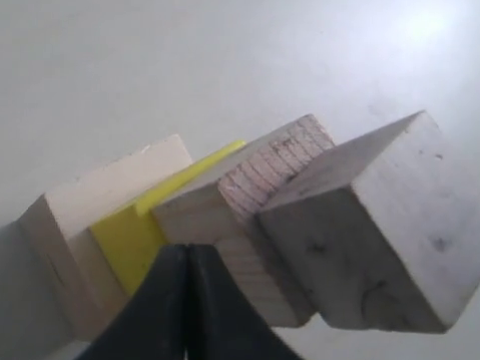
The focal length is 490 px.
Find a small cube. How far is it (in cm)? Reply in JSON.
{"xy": [387, 233], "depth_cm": 11.0}
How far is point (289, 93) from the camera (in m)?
0.42
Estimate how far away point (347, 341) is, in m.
0.38
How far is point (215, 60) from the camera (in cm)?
39.5
